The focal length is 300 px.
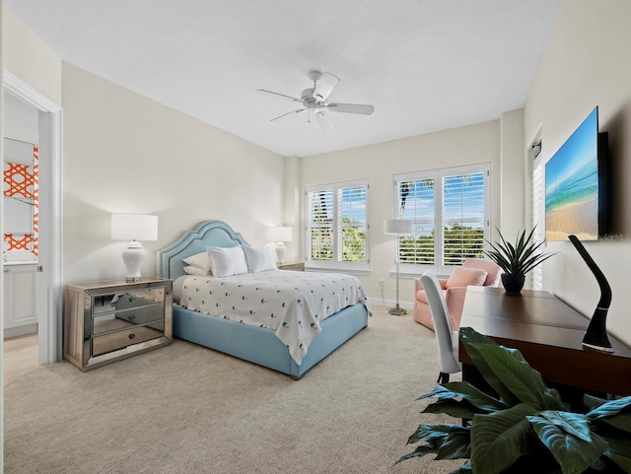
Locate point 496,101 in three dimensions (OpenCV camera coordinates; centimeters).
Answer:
(217, -163, 355)

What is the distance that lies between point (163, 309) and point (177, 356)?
56 centimetres

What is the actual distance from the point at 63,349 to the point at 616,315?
4080 millimetres

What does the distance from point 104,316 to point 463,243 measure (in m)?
4.50

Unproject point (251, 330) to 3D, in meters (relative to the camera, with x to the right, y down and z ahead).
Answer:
(-0.58, 0.86, 2.71)

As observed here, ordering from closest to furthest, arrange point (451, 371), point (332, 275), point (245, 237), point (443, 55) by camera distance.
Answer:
1. point (451, 371)
2. point (443, 55)
3. point (332, 275)
4. point (245, 237)

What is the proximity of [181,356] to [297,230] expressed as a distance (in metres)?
3.41

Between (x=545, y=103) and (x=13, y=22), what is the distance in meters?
4.35

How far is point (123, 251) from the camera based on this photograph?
3078 mm

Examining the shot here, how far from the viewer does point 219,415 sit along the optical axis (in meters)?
1.96

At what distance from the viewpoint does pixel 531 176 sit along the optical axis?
11.7 feet

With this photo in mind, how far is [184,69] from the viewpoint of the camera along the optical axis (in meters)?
2.92

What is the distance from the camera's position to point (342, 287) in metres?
3.32

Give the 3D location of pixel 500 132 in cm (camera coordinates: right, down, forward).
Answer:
(253, -143, 406)

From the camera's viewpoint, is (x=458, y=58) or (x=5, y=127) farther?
(x=5, y=127)

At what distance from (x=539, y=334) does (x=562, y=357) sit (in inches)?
7.3

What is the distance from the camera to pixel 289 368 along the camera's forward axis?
2490mm

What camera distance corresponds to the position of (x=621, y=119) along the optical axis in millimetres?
1287

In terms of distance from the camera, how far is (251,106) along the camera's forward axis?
3699mm

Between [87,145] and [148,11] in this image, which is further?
[87,145]

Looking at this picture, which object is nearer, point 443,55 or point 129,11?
point 129,11

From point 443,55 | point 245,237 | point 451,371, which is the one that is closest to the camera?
point 451,371

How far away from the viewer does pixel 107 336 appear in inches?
108
